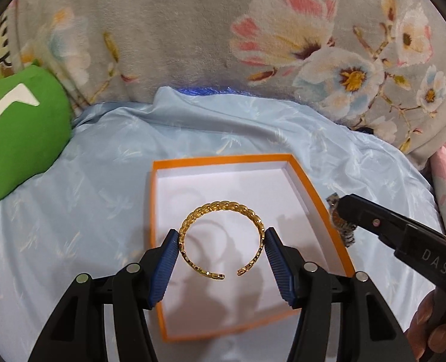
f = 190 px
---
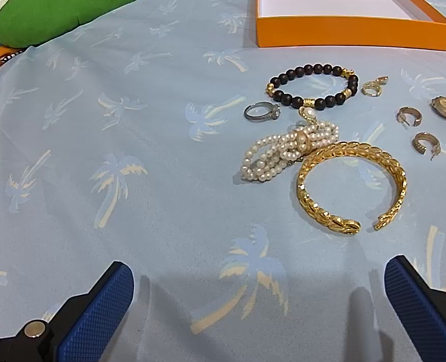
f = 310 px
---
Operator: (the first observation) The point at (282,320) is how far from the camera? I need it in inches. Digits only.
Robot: 5.5
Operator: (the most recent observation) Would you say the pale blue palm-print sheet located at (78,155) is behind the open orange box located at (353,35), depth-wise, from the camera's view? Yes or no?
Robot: No
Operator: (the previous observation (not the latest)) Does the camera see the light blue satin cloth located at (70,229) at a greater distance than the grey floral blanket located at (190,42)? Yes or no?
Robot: No
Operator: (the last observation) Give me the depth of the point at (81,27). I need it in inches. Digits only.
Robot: 17.6
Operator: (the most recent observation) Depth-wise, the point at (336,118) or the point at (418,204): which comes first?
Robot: point at (418,204)
